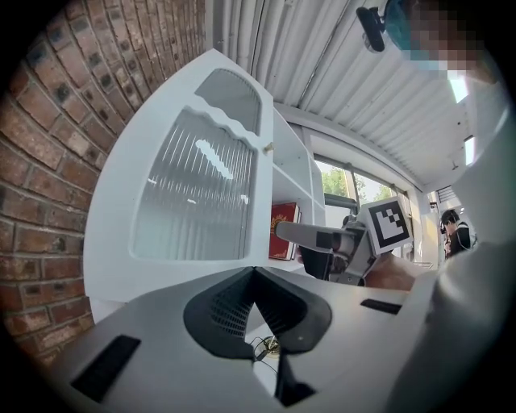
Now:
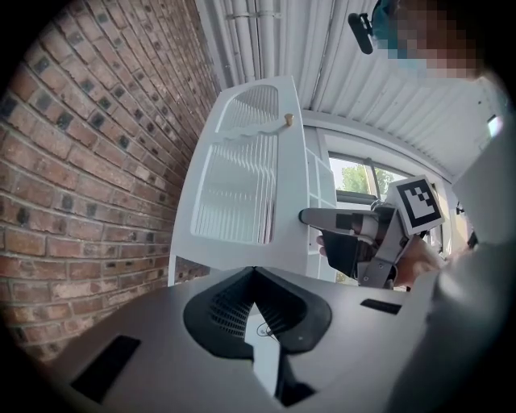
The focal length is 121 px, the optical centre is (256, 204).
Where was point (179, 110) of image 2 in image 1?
[151, 71]
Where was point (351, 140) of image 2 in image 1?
[335, 144]
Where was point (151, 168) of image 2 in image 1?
[94, 139]
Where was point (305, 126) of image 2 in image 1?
[291, 123]
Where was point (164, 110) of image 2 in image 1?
[131, 65]
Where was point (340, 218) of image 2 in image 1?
moved
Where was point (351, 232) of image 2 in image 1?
moved
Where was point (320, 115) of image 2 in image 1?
[307, 115]
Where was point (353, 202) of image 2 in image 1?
[333, 205]
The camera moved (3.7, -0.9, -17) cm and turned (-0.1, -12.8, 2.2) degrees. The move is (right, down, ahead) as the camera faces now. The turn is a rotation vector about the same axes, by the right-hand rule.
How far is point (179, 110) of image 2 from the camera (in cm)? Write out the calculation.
Match in image 1: (151, 71)
Lens distortion: too large to triangulate
Depth ~ 47.5 cm
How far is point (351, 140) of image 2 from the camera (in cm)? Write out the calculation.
Match in image 1: (335, 144)
Lens distortion: too large to triangulate
Depth ~ 129.9 cm
